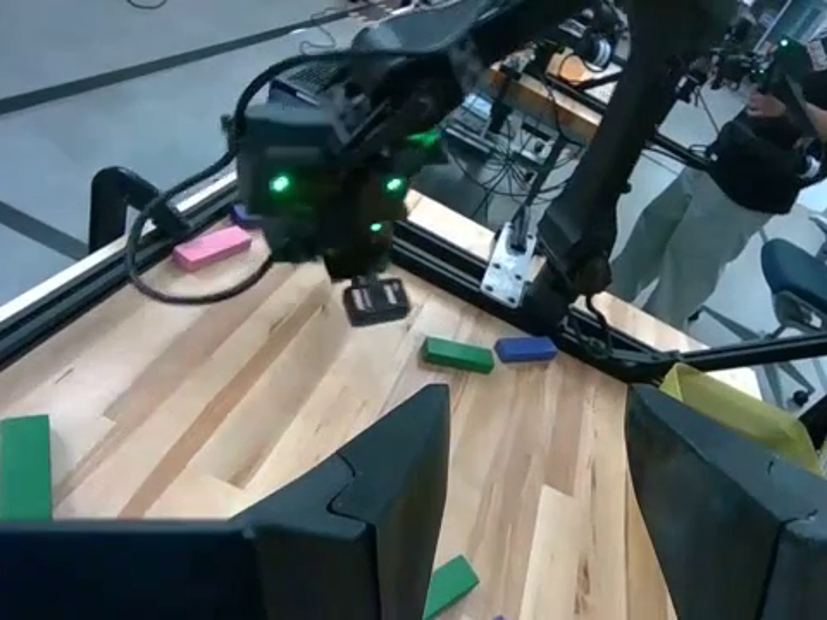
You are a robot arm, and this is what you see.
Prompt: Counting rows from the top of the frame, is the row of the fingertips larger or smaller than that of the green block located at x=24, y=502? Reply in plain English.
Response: The row number is smaller for the fingertips.

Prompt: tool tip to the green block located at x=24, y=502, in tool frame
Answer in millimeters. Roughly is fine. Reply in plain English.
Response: Head 282 mm to the left, 156 mm down and 167 mm forward.

